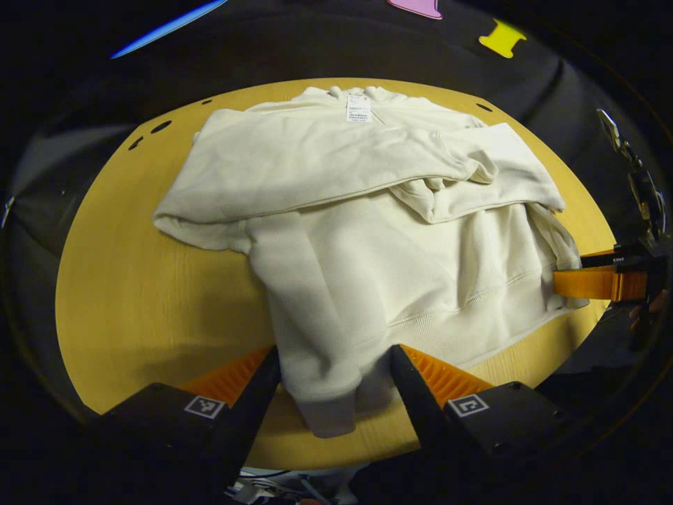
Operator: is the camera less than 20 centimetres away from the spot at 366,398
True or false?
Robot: True.
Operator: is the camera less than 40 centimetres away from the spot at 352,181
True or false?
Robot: True.
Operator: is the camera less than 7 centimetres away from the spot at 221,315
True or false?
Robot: False.
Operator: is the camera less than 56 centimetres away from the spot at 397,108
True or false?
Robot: True.
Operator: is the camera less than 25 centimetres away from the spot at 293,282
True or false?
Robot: True.
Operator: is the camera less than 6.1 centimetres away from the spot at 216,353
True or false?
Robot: False.
